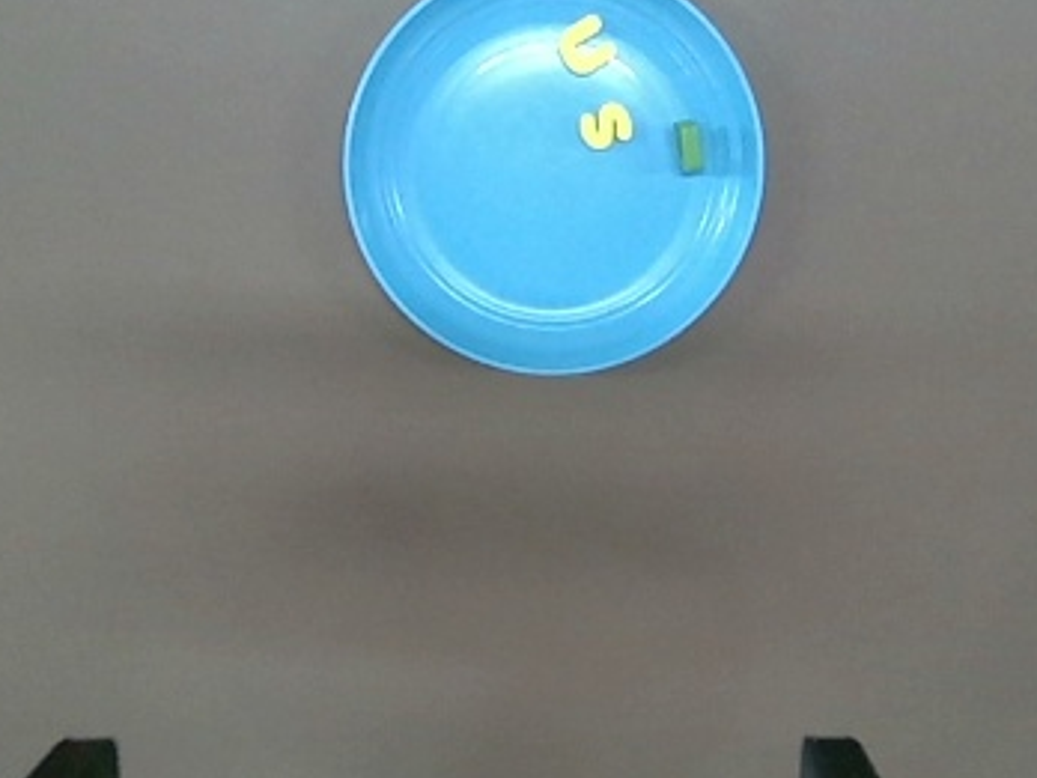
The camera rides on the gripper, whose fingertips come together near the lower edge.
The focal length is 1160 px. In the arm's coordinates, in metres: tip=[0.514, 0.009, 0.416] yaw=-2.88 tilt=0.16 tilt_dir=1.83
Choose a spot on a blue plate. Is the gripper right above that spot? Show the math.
Blue plate: at (502, 231)
Spot straight below the gripper: (515, 241)
Gap right in the picture ~ -0.006 m
Gap up in the picture ~ 0.005 m
Picture right, in the arm's axes = (cos(yaw), sin(yaw)) = (cos(-2.88), sin(-2.88)) = (-0.966, -0.259)
Picture up, in the arm's axes = (-sin(yaw), cos(yaw)) = (0.259, -0.966)
Move = gap right * picture right + gap up * picture up = -0.006 * (-0.966, -0.259) + 0.005 * (0.259, -0.966) = (0.007, -0.003) m
New position = tip + move = (0.514, 0.009) + (0.007, -0.003) = (0.521, 0.006) m
Distance to move = sqrt(0.007**2 + (-0.003)**2) = 0.008 m
Lined up (within 0.02 m)? 0.008 < 0.02, so yes
